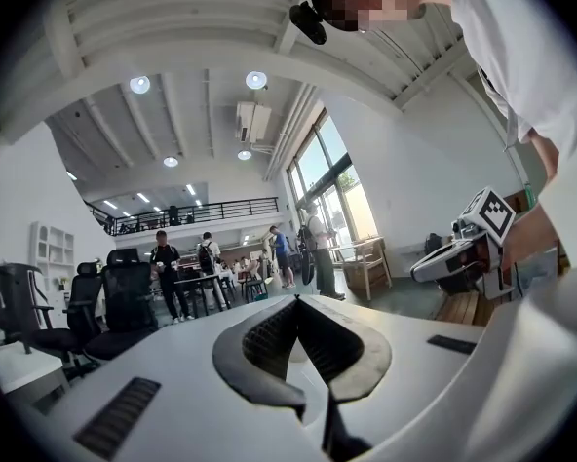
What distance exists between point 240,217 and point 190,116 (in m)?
4.586

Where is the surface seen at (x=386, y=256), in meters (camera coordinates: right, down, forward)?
(1.769, 0.486, 2.333)

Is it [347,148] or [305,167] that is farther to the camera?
[305,167]

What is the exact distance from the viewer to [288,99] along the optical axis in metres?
4.154

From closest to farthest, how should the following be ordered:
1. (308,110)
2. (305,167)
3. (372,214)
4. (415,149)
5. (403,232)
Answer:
(415,149) → (403,232) → (372,214) → (308,110) → (305,167)

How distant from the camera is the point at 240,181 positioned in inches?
269.52

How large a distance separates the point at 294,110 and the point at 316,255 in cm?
461.4

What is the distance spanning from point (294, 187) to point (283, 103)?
11.193 feet

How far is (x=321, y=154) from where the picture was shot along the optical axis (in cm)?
429.1

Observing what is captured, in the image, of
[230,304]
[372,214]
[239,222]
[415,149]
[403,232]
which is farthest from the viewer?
[239,222]

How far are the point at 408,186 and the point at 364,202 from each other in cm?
138.2

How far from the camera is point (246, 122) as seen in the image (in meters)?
4.012

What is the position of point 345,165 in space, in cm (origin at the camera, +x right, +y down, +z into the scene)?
(146.2, -169.1, 339.2)

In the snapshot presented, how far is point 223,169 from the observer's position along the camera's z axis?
6586 mm

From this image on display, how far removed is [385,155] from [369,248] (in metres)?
1.685

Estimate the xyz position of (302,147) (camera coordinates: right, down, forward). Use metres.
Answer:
(0.532, -3.227, 5.140)

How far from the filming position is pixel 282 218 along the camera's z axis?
702.1cm

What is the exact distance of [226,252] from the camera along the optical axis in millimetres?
9066

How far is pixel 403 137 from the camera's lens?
168.0 centimetres

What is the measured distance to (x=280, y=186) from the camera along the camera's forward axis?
6787 mm

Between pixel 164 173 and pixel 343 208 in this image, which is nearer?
pixel 343 208

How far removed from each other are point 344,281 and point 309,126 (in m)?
4.945
